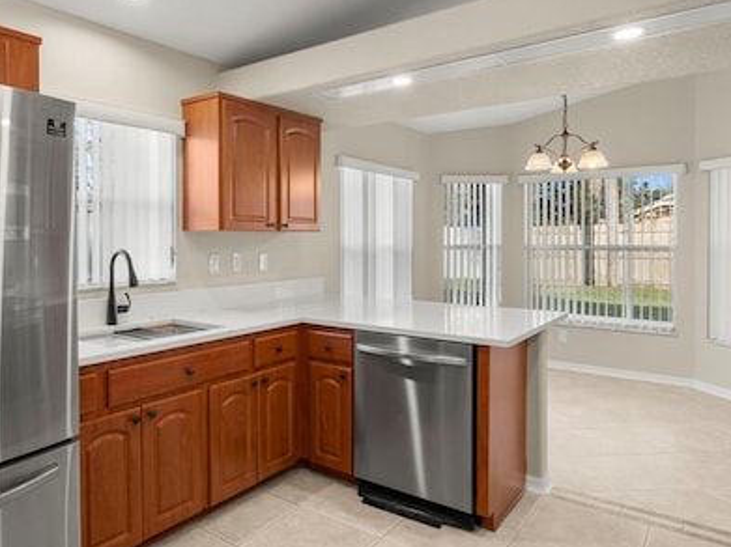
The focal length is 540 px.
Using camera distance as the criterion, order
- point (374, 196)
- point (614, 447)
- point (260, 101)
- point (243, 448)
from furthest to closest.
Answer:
point (374, 196) → point (614, 447) → point (260, 101) → point (243, 448)

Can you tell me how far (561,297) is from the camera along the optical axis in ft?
21.0

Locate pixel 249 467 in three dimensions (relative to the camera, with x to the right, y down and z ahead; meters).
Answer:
(-0.62, 1.02, 2.84)

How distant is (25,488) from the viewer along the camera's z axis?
5.31 ft

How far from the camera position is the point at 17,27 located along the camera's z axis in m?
2.32

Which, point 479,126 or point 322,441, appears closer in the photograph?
point 322,441

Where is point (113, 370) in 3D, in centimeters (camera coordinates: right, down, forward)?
(-104, 40, 212)

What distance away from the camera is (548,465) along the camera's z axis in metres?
3.65

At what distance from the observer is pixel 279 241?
402 cm

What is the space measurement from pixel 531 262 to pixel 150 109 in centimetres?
473

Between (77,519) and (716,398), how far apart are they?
211 inches

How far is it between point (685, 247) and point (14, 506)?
5.89 meters

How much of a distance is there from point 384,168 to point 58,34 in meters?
3.35

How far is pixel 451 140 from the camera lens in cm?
653

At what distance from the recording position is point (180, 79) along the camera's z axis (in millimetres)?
3207

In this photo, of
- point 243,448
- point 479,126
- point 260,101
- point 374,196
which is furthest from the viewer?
point 479,126

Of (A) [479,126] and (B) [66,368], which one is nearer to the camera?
(B) [66,368]

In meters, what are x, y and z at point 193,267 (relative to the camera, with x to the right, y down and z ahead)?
(-1.11, -0.04, 3.34)

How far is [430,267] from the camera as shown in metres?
6.65

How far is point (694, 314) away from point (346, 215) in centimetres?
345

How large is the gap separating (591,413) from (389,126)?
3154 mm

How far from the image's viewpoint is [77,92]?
2.61 meters

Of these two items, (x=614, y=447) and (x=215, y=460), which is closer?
(x=215, y=460)
